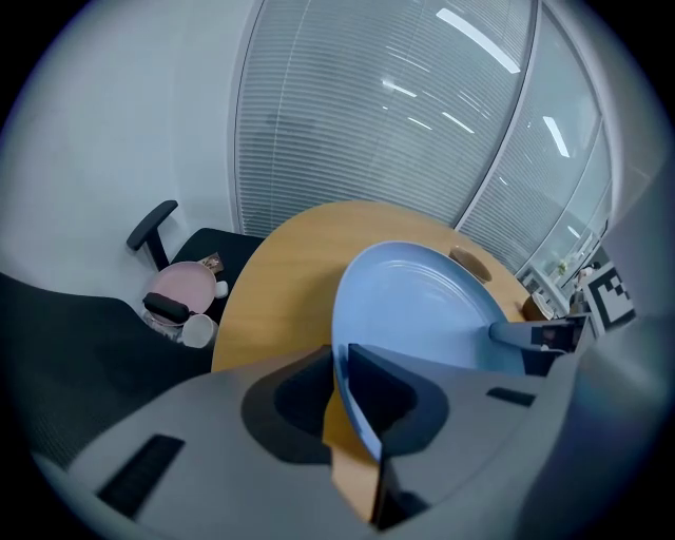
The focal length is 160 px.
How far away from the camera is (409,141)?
0.474 metres

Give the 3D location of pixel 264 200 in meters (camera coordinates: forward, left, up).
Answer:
(0.636, 0.327, 0.305)

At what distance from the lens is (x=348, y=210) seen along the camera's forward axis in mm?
420

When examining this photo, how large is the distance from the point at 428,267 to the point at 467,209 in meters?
0.734

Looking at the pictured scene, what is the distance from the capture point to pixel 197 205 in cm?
57.1

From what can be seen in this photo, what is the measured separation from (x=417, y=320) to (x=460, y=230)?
0.853 meters

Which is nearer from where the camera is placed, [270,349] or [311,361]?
[311,361]

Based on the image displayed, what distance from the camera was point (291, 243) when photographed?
0.259 m

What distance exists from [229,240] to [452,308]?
31.13 inches

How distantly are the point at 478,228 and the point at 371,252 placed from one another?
0.954 metres

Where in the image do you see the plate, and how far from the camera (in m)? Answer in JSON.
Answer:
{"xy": [422, 307], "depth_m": 0.166}

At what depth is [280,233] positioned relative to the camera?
270 mm

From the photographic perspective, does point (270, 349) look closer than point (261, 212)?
Yes

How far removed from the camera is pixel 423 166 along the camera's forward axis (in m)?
0.535

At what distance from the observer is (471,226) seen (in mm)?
701

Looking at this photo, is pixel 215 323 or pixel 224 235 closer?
pixel 215 323

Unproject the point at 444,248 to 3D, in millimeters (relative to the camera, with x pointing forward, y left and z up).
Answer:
(414, -313, 62)

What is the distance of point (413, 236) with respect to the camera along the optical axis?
40.7 centimetres
